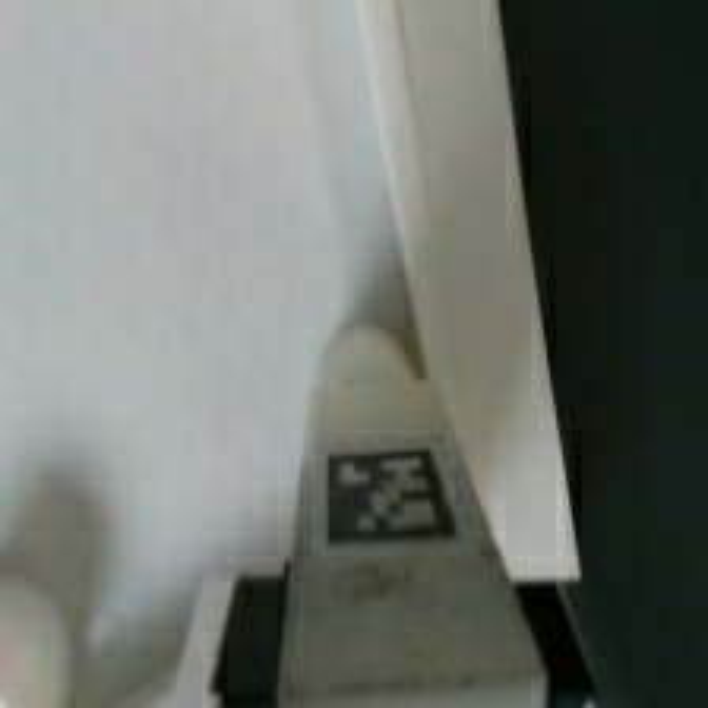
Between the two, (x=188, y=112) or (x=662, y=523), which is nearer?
(x=188, y=112)

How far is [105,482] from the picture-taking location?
0.14 m

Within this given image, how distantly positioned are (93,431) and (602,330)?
15.0cm

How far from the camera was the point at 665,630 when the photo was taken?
0.558 ft

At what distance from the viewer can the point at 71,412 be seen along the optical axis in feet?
0.46

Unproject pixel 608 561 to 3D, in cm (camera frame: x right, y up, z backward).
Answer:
(8.1, -3.9, -16.4)

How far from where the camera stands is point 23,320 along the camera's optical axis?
0.14m

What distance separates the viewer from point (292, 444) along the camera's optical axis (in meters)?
0.15

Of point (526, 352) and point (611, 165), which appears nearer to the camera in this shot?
point (526, 352)

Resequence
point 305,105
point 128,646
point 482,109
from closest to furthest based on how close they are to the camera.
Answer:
point 482,109, point 305,105, point 128,646

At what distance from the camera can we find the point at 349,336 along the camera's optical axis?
0.458ft

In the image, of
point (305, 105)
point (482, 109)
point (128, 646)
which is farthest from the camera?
point (128, 646)

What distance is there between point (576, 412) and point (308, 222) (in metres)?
0.09

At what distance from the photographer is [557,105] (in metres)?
0.14

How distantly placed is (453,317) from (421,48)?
35 millimetres

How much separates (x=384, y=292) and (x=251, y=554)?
6.0 cm

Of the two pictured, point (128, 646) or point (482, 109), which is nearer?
point (482, 109)

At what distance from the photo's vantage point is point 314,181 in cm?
13.5

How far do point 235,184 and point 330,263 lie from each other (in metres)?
0.03

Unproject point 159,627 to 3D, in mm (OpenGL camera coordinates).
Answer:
(-61, -48, -153)

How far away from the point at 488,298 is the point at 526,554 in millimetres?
41

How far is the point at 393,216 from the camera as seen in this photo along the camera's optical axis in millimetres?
139

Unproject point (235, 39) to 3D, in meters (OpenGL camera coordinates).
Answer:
(-0.032, 0.045, -0.128)
